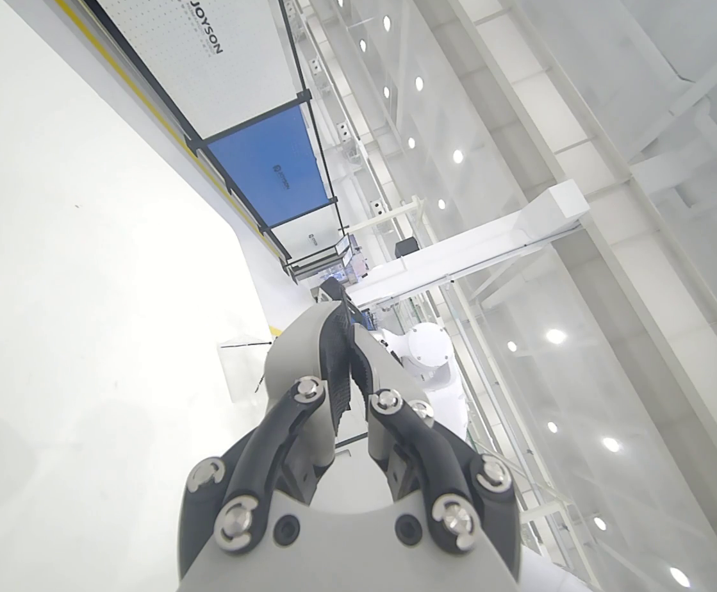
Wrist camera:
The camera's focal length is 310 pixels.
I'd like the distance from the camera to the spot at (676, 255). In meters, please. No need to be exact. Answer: Looks like 2.64 m.
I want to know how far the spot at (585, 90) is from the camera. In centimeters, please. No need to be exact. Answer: Looks like 309 cm.
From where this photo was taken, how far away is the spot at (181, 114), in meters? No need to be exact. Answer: About 2.06 m.
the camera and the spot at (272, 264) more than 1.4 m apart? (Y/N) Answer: Y
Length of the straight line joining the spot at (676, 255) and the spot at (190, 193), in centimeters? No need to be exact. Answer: approx 377 cm
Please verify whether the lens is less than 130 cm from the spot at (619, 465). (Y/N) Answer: N
